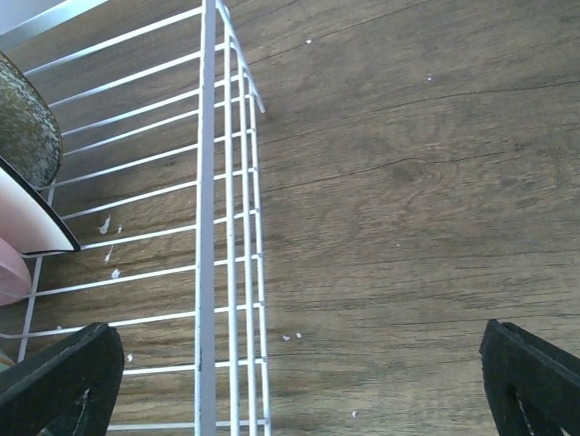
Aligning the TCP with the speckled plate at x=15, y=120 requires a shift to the left.
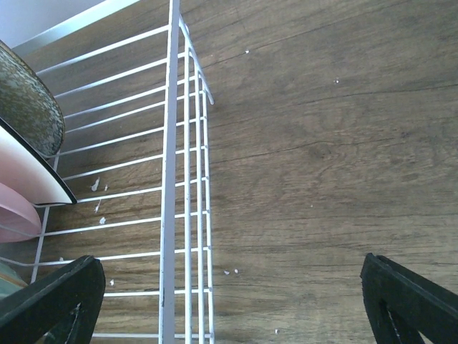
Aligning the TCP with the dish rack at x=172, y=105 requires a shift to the left.
